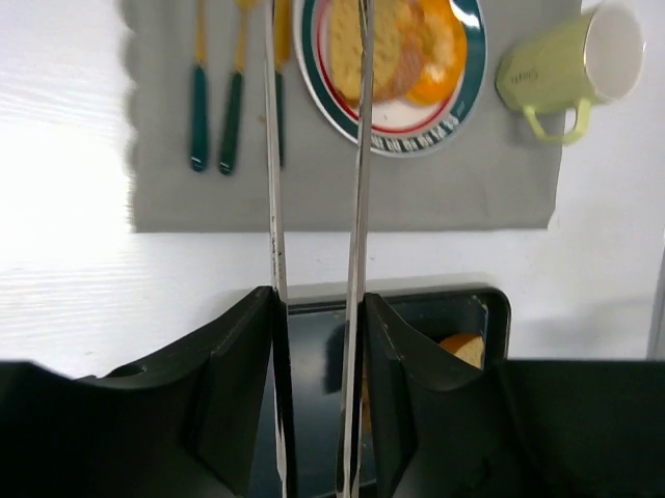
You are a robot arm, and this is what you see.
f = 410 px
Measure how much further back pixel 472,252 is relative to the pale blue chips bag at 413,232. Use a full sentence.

There isn't a pale blue chips bag in this view.

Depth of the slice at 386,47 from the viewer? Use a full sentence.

The distance from the camera to the slice at 386,47 is 35.7 centimeters.

